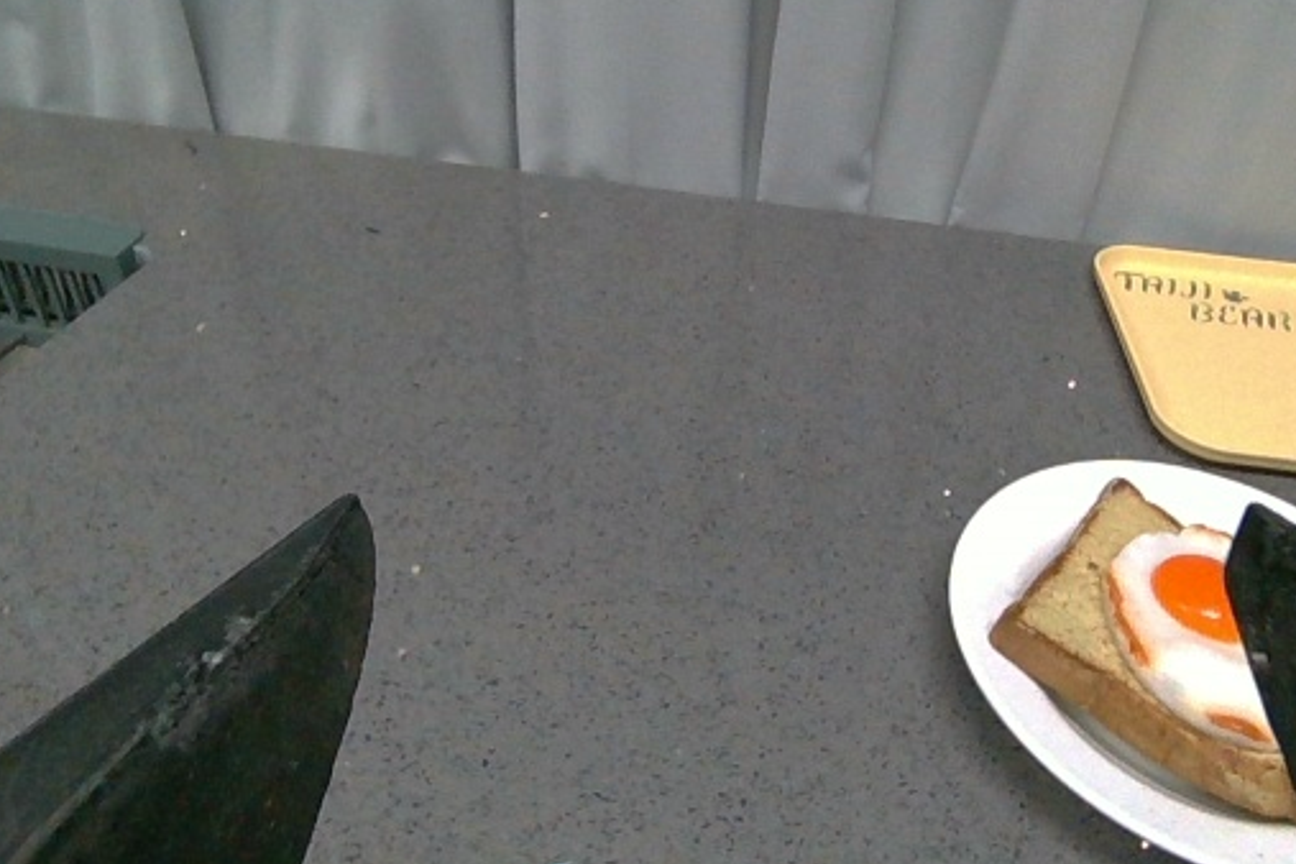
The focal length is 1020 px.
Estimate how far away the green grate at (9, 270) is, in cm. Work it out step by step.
Real size ≈ 8.6 cm
Opposite edges: (1, 337), (17, 210)
Size in pixels = √((17 - 1)² + (337 - 210)²) = 128 px
Depth = focal length · real size / size in pixels = 1020 · 8.6 / 128 = 68.5 cm
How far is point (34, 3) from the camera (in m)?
0.794
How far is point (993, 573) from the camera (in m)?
0.423
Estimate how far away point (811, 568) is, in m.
0.451
